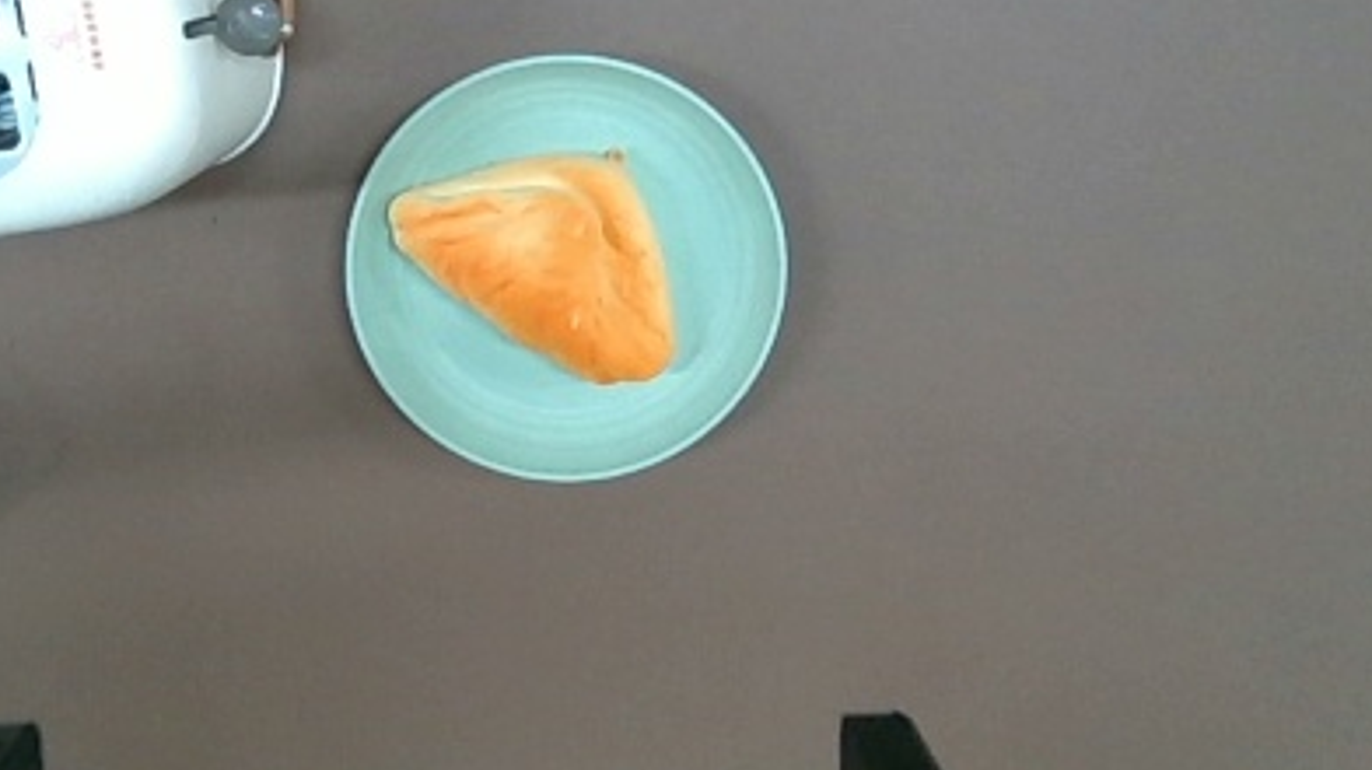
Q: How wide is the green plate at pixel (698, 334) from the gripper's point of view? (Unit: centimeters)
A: 20.3 centimeters
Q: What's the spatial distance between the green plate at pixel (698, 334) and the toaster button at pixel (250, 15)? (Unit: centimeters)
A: 26.3 centimeters
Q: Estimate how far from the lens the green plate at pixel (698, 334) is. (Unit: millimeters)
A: 633 millimeters
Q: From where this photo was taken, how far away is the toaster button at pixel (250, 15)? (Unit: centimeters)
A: 48.5 centimeters
